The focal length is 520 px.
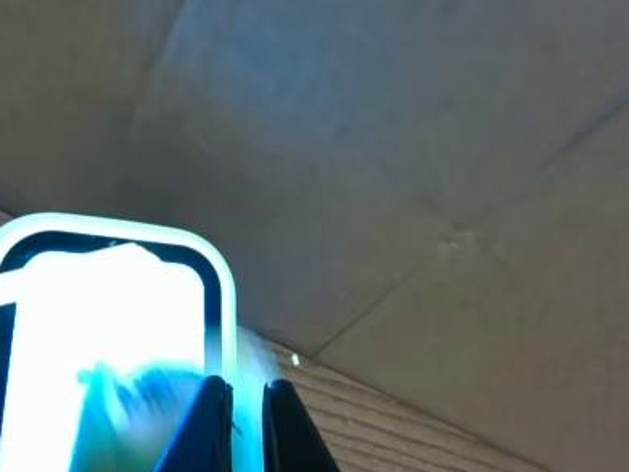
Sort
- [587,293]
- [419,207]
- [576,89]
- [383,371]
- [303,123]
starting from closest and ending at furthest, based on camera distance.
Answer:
[576,89], [303,123], [419,207], [587,293], [383,371]

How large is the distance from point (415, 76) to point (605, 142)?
0.071 metres

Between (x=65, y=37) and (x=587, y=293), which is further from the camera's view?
(x=587, y=293)

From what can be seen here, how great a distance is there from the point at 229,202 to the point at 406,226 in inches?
3.13

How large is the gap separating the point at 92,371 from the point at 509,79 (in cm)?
16.3

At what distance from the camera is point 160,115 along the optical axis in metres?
0.210

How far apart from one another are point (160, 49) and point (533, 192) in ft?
0.507

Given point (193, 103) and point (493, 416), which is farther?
point (493, 416)

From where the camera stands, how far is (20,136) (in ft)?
0.745

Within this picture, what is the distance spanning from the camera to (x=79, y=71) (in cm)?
20.1

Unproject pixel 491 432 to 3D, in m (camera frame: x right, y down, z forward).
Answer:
(0.108, 0.120, 0.336)

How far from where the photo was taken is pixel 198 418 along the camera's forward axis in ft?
0.248

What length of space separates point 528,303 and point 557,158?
82 millimetres

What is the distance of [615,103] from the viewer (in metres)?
0.182

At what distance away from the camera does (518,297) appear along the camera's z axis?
25.2 cm

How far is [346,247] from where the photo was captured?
0.805 ft

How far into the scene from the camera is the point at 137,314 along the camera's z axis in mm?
157

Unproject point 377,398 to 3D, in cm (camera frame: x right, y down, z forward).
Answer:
(3.5, 9.2, 30.4)

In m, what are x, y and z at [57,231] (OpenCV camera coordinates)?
(-0.079, -0.001, 0.154)

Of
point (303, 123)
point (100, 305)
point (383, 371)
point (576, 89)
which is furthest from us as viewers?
point (383, 371)

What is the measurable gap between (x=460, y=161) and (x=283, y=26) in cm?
8.5

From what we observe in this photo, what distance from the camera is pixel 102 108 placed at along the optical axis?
211 millimetres

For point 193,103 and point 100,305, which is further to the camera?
point 193,103
